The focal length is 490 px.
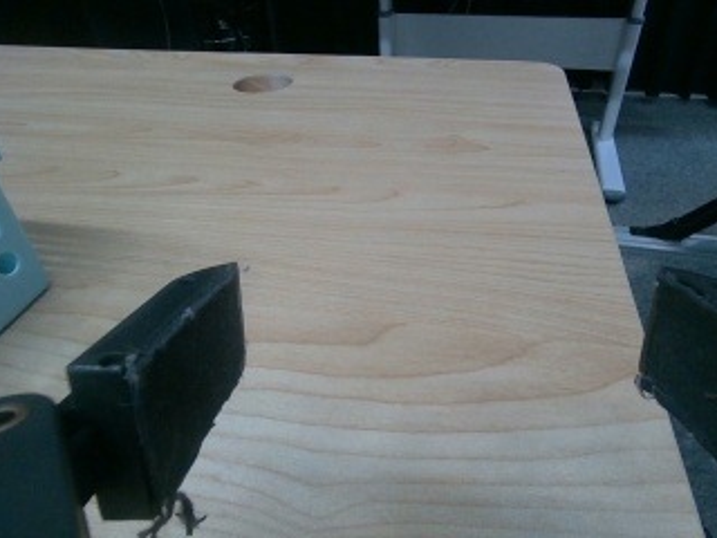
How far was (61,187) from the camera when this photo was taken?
0.946ft

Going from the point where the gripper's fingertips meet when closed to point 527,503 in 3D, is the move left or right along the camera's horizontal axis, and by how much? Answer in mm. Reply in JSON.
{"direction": "right", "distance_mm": 30}

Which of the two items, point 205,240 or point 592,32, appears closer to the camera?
point 205,240

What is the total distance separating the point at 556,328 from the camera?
18.0 cm

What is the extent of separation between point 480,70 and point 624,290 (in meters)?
0.300

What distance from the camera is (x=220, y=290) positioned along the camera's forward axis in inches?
3.34

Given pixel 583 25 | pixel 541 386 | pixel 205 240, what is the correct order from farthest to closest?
1. pixel 583 25
2. pixel 205 240
3. pixel 541 386

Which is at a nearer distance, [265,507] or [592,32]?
[265,507]

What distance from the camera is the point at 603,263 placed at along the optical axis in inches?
8.22

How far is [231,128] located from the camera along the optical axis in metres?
0.345

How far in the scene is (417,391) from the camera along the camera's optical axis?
0.533ft

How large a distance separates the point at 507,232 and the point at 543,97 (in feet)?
0.638

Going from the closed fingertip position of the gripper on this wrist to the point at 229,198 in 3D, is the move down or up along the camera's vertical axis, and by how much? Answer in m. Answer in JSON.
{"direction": "up", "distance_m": 0.045}

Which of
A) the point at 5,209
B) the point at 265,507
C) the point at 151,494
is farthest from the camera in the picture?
the point at 5,209

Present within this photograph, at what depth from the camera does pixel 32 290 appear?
8.12 inches

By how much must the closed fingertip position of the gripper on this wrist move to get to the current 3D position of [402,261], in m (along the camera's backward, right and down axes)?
(-0.106, 0.003, -0.010)

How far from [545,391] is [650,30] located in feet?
6.288

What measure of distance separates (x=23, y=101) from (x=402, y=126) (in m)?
0.306

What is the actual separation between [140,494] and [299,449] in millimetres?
86

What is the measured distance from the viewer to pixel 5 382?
0.176 metres

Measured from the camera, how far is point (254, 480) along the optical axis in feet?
0.465

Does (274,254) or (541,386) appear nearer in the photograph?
(541,386)

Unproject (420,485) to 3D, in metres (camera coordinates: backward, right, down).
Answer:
(-0.137, 0.018, 0.061)

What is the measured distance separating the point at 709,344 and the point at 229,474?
12.6 centimetres

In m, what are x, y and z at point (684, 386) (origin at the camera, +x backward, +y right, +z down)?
(-0.077, 0.055, 0.020)

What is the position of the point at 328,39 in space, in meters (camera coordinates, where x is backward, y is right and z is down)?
(-1.624, -0.098, -0.763)

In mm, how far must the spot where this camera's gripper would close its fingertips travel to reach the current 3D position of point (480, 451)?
61
